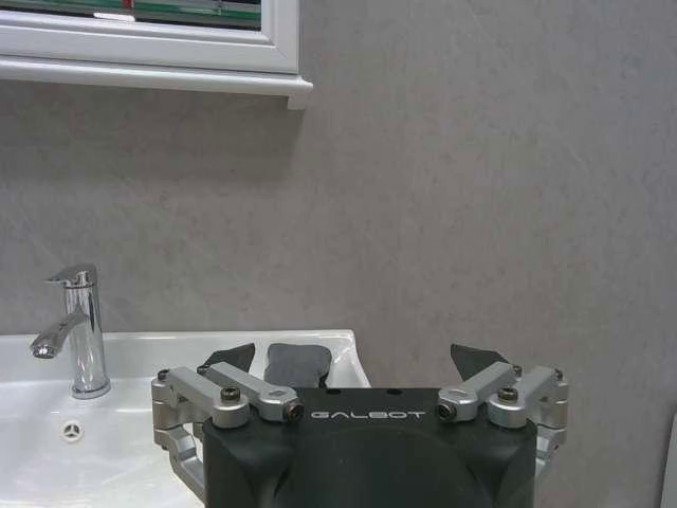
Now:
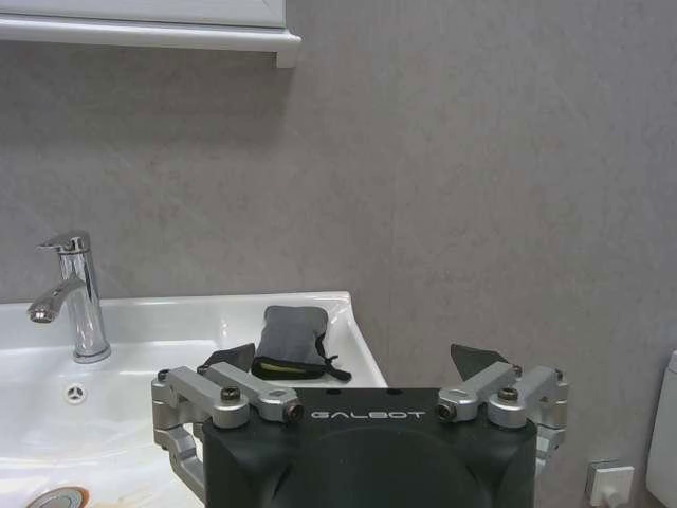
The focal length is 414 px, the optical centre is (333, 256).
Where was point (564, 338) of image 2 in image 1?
[569, 380]
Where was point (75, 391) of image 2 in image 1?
[72, 428]
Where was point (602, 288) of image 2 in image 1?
[607, 331]
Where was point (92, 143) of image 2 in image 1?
[104, 178]
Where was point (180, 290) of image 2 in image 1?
[183, 325]
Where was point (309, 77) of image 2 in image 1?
[318, 119]
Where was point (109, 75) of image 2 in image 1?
[124, 114]
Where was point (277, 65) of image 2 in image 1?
[288, 107]
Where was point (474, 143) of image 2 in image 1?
[479, 185]
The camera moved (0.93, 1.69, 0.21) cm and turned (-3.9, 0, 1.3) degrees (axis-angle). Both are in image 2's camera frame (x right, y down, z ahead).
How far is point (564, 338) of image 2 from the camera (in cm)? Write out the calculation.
Same point in image 1: (569, 380)
Lens distortion: small
Without the rotation = (569, 380) rotated by (3.9, 0, -1.3) degrees = (567, 345)
Parallax in y = 345 - 338 = 7 px, too small to triangulate
Estimated depth ≈ 81.4 cm
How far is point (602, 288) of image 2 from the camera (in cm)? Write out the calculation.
Same point in image 1: (607, 331)
Lens distortion: small
Without the rotation = (607, 331) rotated by (3.9, 0, -1.3) degrees = (606, 296)
Parallax in y = 296 - 288 = 8 px, too small to triangulate
Estimated depth ≈ 80.1 cm
